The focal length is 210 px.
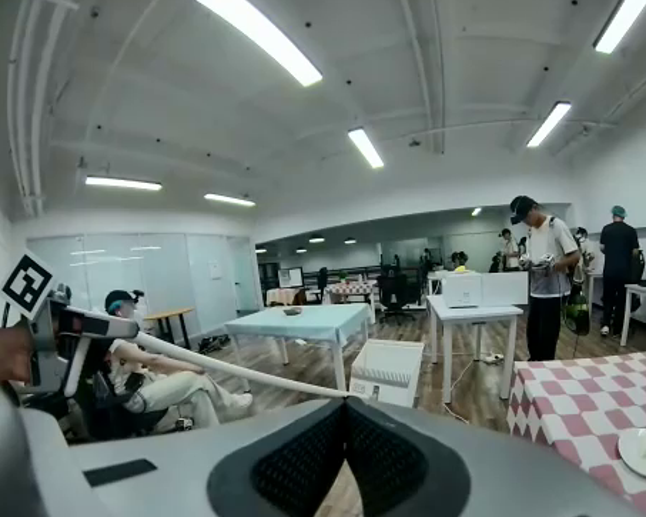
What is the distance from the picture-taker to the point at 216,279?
5.228 m

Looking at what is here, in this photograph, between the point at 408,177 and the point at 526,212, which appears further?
the point at 408,177

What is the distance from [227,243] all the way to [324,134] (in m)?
3.625

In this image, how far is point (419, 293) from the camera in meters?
4.458

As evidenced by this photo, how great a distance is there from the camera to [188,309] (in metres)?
3.904

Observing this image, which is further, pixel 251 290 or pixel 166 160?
pixel 251 290

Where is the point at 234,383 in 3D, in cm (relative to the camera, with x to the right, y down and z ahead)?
(-105.0, 138.7, 215.3)

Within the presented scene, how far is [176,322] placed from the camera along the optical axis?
401.1cm

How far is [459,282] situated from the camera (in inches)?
56.56

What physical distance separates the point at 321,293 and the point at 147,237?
12.786ft

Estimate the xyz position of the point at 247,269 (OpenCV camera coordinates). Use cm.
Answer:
(-218.0, 27.4, 614.7)

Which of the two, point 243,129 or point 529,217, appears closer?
point 529,217

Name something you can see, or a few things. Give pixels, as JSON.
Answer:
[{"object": "dustpan", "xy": [388, 367]}, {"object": "handle", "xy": [236, 367]}]

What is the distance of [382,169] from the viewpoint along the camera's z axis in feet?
14.764

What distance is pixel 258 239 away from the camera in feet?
20.306

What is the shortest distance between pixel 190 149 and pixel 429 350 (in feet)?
17.331

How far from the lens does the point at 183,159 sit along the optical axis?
383.8cm

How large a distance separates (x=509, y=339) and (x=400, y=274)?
224.4 cm
